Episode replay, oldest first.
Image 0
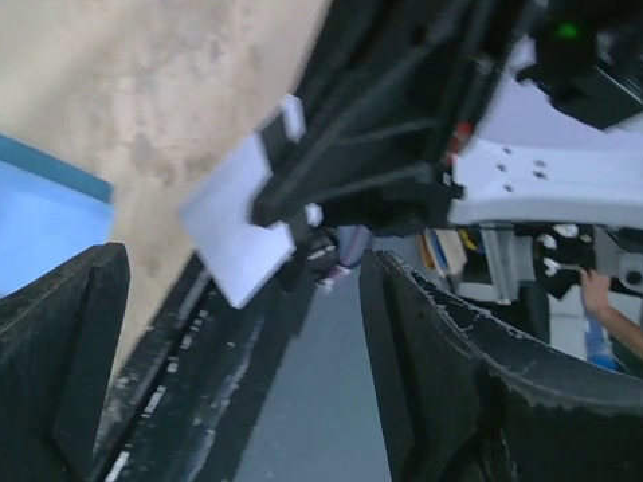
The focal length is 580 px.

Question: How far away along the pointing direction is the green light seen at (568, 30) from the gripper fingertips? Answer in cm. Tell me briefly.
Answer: The green light seen at (568, 30): 15.6 cm.

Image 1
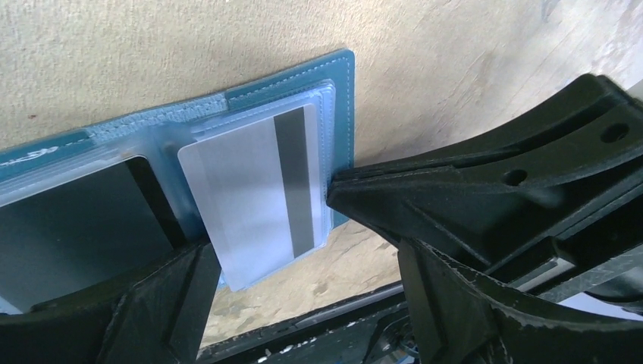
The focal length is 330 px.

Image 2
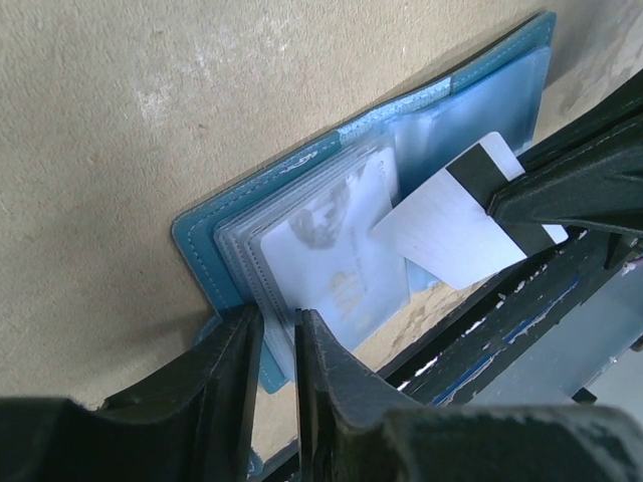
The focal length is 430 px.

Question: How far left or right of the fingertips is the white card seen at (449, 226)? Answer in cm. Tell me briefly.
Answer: Roughly 6.5 cm to the right.

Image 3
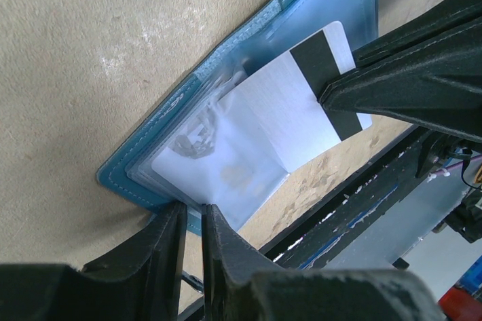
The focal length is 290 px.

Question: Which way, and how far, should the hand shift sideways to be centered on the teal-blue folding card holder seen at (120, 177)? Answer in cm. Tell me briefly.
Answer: That's 2.9 cm to the left.

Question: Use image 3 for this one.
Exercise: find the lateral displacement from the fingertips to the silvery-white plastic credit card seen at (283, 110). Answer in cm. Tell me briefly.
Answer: 4.2 cm to the right, more or less.

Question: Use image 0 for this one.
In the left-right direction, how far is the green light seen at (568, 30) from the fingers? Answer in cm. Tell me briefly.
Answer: About 15.3 cm to the right.

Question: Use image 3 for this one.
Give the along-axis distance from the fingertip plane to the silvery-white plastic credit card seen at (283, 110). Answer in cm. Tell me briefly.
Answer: 2.5 cm more.

